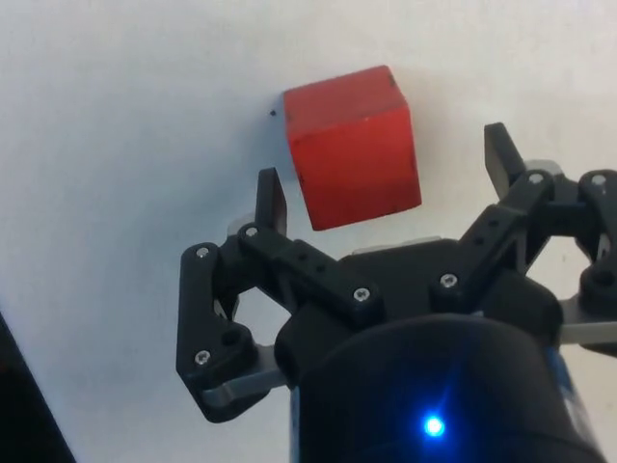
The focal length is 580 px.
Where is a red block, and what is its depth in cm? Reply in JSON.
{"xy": [350, 139], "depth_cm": 23.3}
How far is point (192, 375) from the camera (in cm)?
14.6
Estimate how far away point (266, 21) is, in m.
0.26
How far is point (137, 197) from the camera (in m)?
0.30
